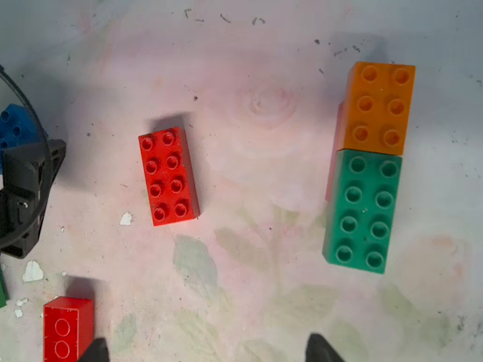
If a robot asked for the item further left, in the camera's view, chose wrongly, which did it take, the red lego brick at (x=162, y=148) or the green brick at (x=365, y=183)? the green brick
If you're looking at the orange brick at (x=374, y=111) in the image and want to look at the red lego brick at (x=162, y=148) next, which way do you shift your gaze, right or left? left
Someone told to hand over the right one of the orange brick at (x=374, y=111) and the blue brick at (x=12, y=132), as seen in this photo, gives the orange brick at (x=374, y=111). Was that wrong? no
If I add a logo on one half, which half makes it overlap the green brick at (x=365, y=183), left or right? right
